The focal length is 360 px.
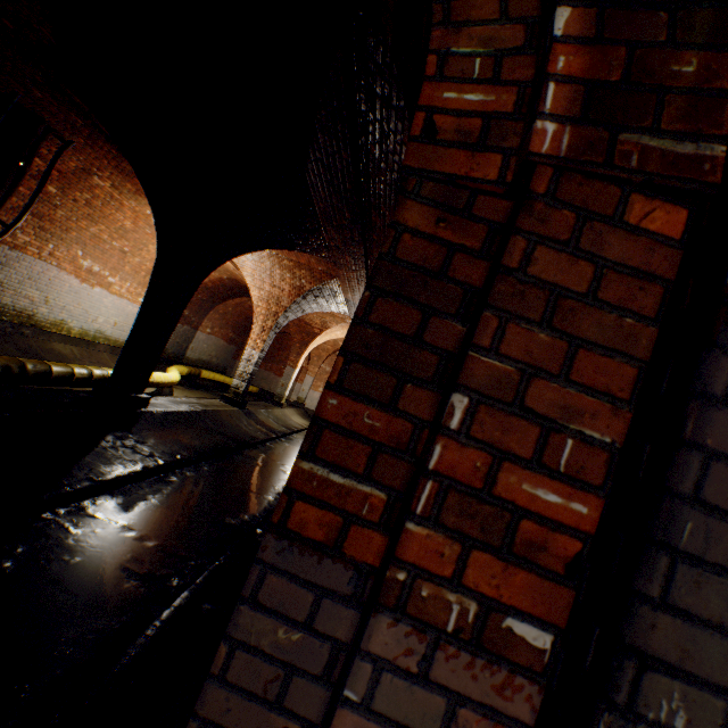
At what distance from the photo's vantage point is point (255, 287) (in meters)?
11.0

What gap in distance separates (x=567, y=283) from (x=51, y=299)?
12.5 metres

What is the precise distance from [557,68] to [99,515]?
4.79m

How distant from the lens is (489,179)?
37.3 inches

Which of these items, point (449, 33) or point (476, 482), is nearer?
point (476, 482)

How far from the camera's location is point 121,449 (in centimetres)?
512

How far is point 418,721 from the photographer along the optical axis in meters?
0.70

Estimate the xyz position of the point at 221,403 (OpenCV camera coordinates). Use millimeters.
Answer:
(-4210, 1157, 10734)

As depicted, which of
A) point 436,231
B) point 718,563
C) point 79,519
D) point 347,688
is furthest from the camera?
point 79,519

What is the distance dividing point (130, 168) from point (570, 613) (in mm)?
9693

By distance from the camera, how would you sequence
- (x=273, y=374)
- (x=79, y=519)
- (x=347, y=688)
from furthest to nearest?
(x=273, y=374), (x=79, y=519), (x=347, y=688)

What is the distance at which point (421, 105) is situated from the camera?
3.30 ft

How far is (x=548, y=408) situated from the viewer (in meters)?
0.76

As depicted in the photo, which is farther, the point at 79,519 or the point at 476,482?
the point at 79,519

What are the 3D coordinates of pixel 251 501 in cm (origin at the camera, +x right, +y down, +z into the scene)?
(-174, 212, 564)

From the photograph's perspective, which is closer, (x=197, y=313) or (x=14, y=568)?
(x=14, y=568)

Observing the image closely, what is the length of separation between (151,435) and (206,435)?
5.40 ft

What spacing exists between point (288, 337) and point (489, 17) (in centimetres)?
2162

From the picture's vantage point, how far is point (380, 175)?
4602mm

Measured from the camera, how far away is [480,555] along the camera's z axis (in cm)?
73

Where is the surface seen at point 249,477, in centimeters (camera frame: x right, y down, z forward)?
(-211, 209, 671)

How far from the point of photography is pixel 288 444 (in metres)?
11.2

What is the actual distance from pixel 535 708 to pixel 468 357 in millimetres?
685
